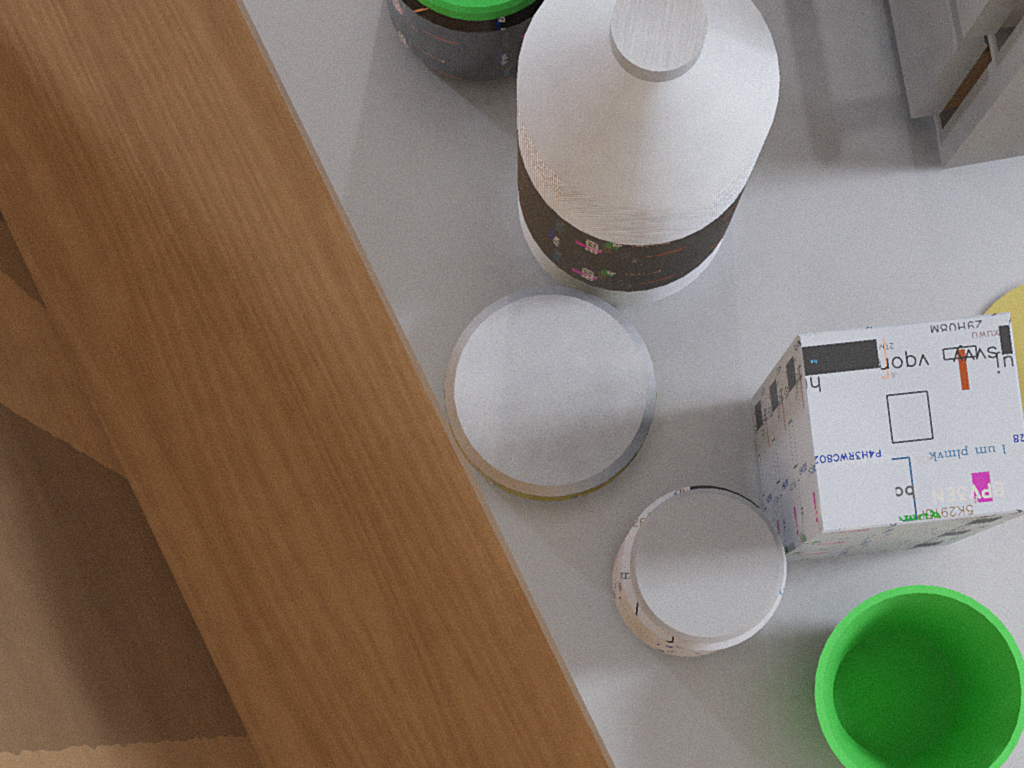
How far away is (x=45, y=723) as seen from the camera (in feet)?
3.784

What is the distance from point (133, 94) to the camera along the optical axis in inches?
79.18

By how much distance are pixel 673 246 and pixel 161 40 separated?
1.015m

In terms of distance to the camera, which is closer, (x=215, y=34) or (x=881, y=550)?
(x=881, y=550)

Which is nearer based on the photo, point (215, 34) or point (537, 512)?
point (537, 512)

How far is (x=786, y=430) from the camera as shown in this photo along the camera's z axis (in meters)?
1.071

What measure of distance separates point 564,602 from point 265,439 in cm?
81.8

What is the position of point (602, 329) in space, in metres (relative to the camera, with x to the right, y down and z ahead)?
(0.036, -0.022, 1.168)

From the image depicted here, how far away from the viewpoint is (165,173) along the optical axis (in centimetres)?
200.5

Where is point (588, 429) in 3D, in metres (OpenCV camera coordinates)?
(0.031, 0.018, 1.163)

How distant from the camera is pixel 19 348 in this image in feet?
5.600

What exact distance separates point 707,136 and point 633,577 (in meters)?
0.188

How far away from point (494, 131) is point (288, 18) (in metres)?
0.099

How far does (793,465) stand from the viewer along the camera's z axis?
1.059m

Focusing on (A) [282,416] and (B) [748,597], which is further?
(A) [282,416]

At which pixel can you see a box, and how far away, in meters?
(891, 436), 0.993 meters

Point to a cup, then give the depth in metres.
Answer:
(921, 683), 1.182 metres

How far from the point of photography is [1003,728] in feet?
3.658

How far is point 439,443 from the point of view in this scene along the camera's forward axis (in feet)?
6.506
